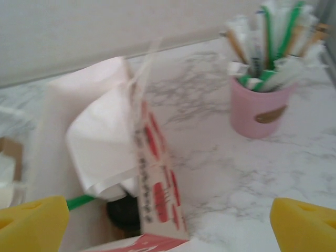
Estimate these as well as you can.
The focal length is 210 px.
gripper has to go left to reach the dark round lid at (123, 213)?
Yes.
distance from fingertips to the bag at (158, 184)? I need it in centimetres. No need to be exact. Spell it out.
Sixteen centimetres.
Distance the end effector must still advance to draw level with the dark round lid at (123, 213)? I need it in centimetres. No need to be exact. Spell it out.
Fourteen centimetres.
